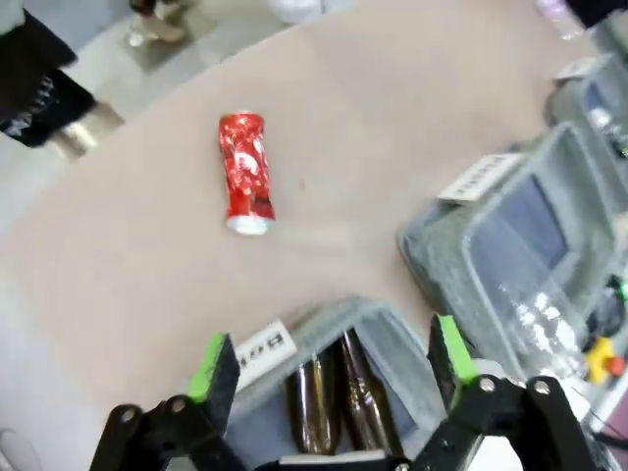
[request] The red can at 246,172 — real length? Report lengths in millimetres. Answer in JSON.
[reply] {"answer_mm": 127}
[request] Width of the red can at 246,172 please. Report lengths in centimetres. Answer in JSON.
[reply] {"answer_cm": 4.4}
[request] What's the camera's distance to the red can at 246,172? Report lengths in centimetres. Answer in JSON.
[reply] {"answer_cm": 35.2}
